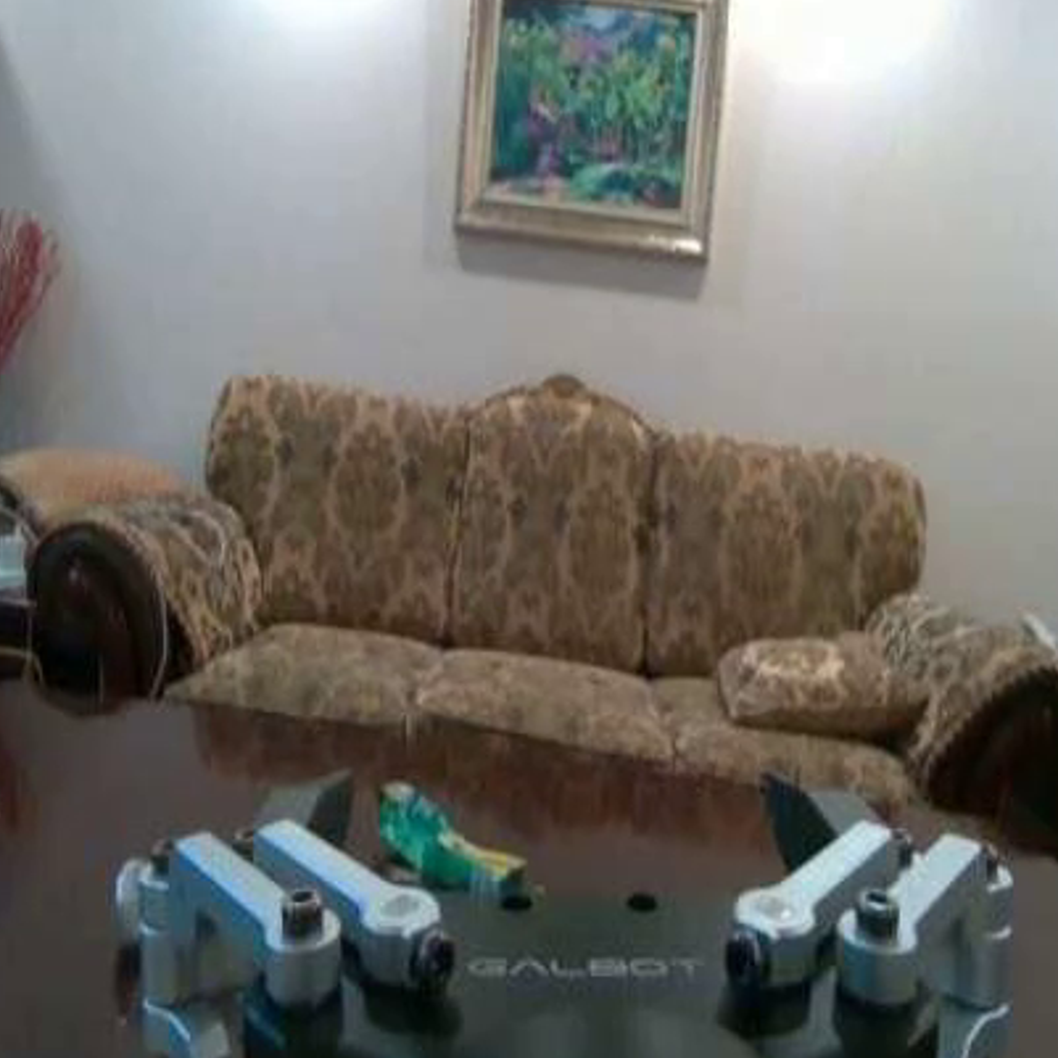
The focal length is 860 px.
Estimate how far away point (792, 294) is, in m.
2.67
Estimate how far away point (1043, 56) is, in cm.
260.6
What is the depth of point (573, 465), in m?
2.44
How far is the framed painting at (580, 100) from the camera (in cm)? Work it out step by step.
Physical span ≈ 79.3 cm
Endpoints: (465, 91), (720, 113)
Apparent span = √((720 - 465)² + (113 - 91)²) = 256 px
Depth = focal length · physical span / apparent span = 860 · 79.3 / 256 = 266.4 cm
